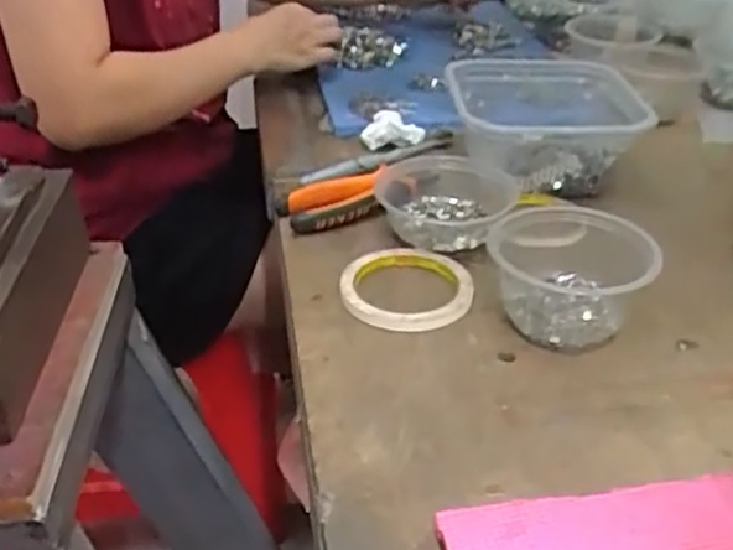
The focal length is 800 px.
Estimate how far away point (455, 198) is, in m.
0.661
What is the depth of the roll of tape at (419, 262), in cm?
60.1
